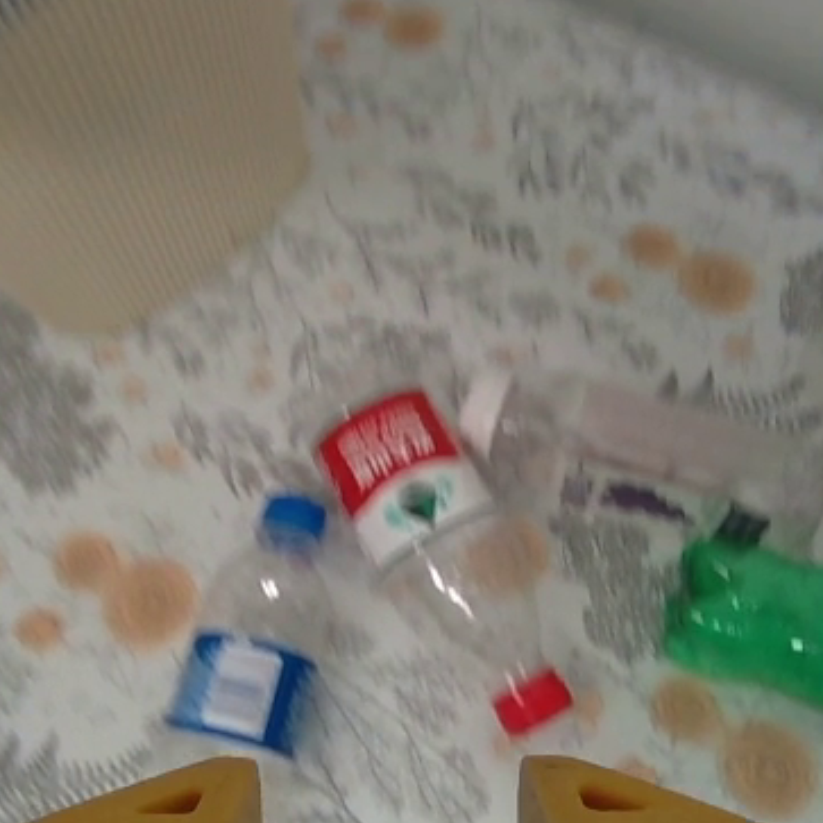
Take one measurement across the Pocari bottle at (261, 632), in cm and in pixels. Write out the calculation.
Real size ~ 11.2 cm
Edge pixels: (229, 740), (303, 497)
Apparent size = sqrt((303 - 229)**2 + (740 - 497)**2) = 254 px
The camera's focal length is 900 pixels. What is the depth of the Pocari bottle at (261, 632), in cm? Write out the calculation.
Depth = focal length * real size / apparent size = 900 * 11.2 / 254 = 39.7 cm
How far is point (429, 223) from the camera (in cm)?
51.4
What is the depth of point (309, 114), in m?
0.557
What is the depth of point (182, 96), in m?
0.406
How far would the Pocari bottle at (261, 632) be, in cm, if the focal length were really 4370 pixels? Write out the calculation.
Depth = focal length * real size / apparent size = 4370 * 11.2 / 254 = 192.7 cm
